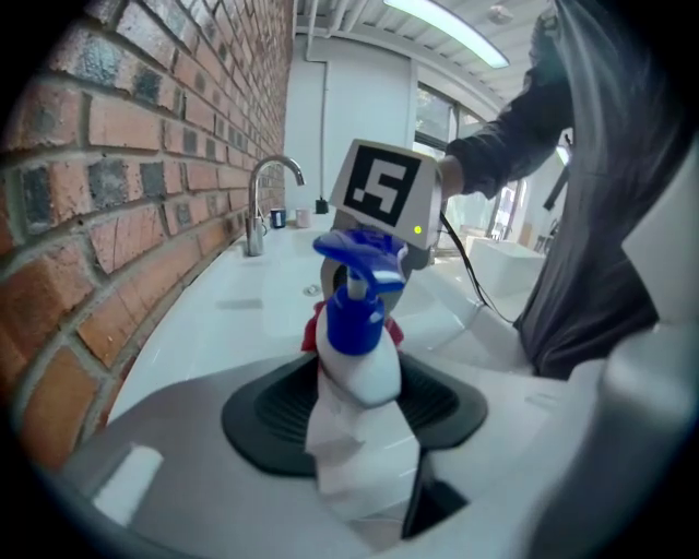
**Determine whether point <209, 363> is positioned at a distance of less than 70 millimetres from the camera.**
no

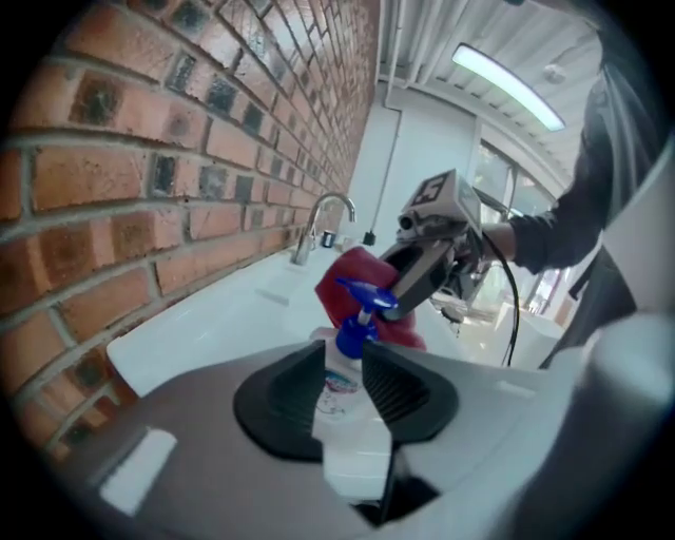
**Determine whether point <257, 223> is positioned at a distance of less than 100 millimetres from the camera.**
no

